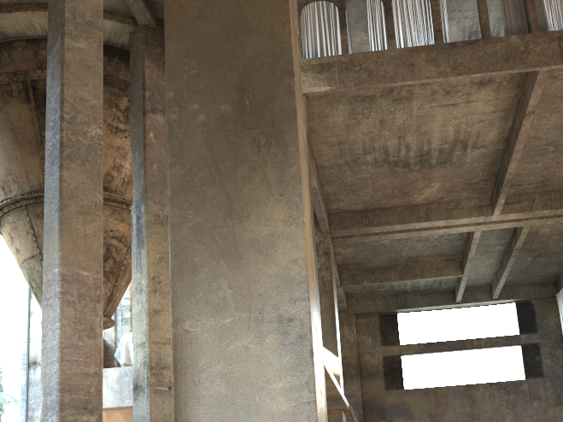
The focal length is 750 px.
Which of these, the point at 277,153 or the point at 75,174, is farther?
the point at 277,153

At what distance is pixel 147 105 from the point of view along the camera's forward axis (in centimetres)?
790

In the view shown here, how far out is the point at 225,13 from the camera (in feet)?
22.3

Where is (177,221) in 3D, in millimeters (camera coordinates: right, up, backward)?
(-831, -94, -6150)

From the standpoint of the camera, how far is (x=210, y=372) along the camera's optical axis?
18.5ft

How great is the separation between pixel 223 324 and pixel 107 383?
27.0 feet

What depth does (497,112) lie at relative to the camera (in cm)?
1642

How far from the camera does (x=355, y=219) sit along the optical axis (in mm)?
21069

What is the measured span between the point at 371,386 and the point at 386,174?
1222cm

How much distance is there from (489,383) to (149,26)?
76.4 feet

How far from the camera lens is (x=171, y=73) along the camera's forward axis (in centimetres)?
667

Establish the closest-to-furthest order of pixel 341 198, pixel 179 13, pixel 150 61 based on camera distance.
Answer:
pixel 179 13, pixel 150 61, pixel 341 198

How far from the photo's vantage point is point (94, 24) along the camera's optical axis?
6.21 meters

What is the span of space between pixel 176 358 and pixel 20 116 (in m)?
4.02

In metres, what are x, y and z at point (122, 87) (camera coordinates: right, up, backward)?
(-1.73, 1.32, -8.69)

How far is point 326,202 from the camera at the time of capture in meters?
20.6

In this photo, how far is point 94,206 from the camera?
564 cm

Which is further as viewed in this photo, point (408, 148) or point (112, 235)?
point (408, 148)

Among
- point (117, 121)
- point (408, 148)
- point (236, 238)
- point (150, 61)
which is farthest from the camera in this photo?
point (408, 148)

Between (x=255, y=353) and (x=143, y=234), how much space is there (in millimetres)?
2244

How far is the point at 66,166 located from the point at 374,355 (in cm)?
2464

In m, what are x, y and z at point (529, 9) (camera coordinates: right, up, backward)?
(4.57, 3.67, -14.27)

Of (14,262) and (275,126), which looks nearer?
(275,126)
